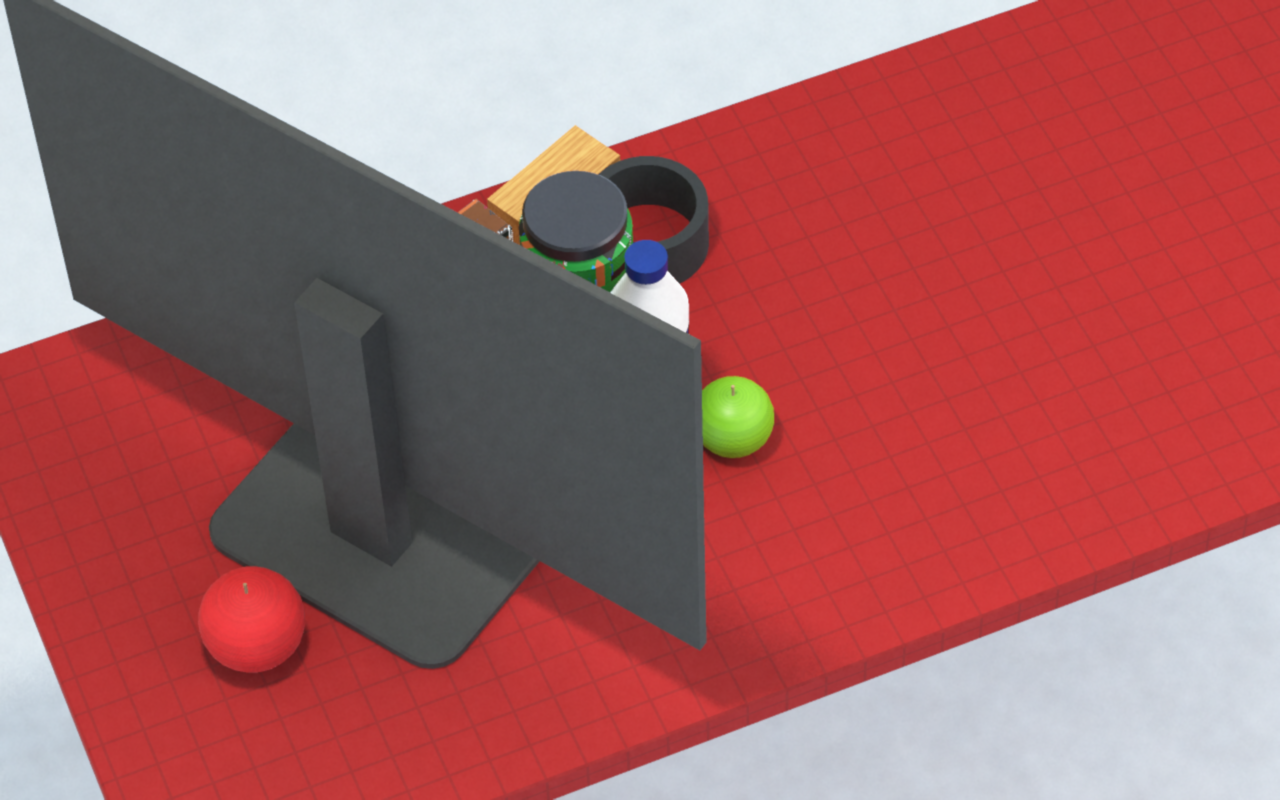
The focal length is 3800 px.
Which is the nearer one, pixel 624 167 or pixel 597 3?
pixel 624 167

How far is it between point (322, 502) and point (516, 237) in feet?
0.888

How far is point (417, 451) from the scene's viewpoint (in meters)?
2.635

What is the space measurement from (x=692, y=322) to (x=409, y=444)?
0.316m

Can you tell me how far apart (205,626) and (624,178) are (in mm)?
503

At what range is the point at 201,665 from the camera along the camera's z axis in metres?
2.692

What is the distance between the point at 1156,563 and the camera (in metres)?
2.745

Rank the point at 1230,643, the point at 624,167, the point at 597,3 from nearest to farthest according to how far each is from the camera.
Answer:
the point at 624,167 < the point at 1230,643 < the point at 597,3

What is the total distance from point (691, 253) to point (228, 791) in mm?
553

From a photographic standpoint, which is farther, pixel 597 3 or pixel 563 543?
pixel 597 3

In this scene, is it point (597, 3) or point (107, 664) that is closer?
point (107, 664)

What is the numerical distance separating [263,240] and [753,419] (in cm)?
40.8

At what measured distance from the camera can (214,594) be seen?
2.652 meters

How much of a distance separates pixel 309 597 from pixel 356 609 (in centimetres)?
3.6

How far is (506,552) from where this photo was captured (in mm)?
2731

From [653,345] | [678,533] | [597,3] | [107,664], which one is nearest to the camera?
[653,345]

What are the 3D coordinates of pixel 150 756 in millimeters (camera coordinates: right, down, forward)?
(-341, 248, 2648)

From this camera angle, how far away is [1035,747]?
349.0cm

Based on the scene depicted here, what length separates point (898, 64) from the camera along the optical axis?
3.011 m

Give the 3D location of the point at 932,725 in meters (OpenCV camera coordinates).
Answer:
(0.270, 0.300, 3.507)

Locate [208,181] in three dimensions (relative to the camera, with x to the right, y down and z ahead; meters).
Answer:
(-0.288, -0.146, 2.538)

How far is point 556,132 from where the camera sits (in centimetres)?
394.3

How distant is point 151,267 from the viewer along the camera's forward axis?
8.784 ft
